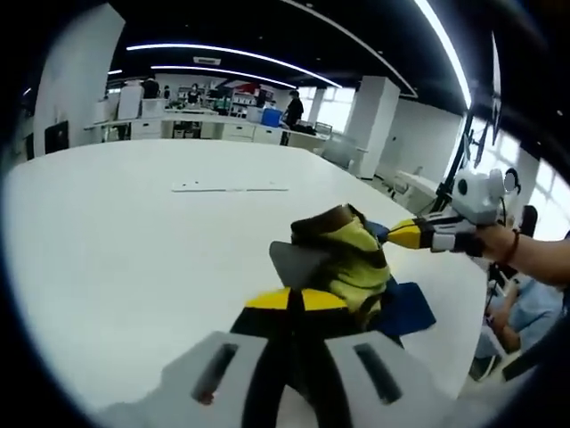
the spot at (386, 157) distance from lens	456.0 centimeters
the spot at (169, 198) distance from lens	32.0 centimeters
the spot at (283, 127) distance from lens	244.3 centimeters
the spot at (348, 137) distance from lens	274.9 centimeters
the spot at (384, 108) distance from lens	349.6 centimeters
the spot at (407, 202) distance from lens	206.1 centimeters
